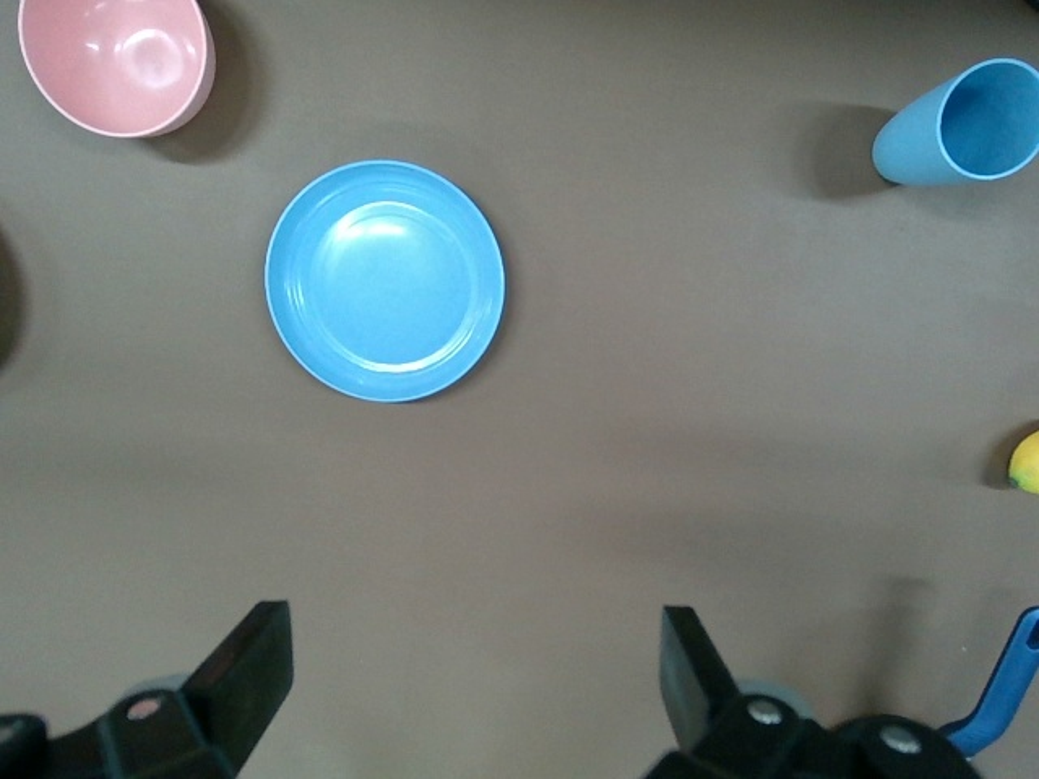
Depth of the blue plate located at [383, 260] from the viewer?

Maybe 53.7 centimetres.

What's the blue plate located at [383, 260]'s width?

I'd estimate 19.9 centimetres.

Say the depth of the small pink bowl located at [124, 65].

Looks like 50.0 centimetres.

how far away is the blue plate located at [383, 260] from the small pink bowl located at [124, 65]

Just about 25.4 centimetres.

